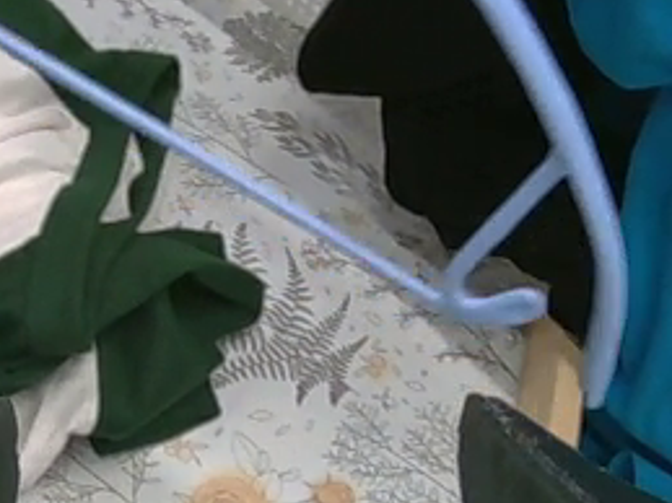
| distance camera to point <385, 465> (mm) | 531 |
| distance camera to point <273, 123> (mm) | 633 |
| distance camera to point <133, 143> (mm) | 551 |
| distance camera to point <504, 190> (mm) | 531 |
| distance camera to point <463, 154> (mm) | 532 |
